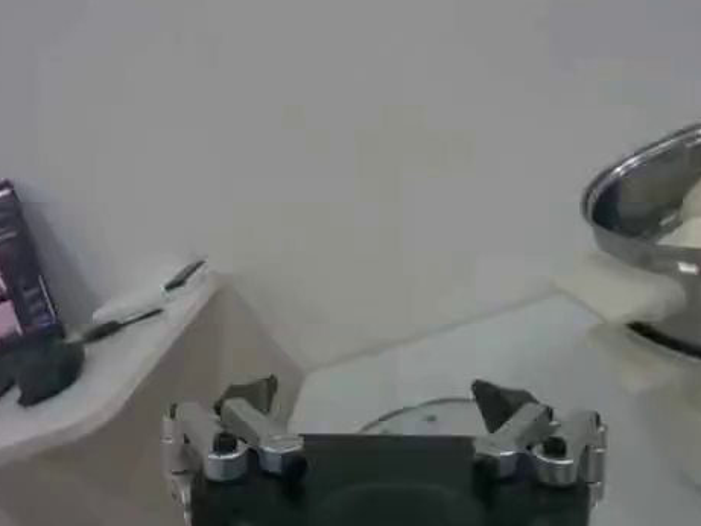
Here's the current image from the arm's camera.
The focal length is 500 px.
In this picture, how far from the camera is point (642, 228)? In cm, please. 43.9 cm
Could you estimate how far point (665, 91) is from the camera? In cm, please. 60.9 cm
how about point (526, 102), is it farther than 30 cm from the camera Yes
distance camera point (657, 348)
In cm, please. 32.3 cm
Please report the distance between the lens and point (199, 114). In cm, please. 70.5 cm
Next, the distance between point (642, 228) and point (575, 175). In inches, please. 9.5 in
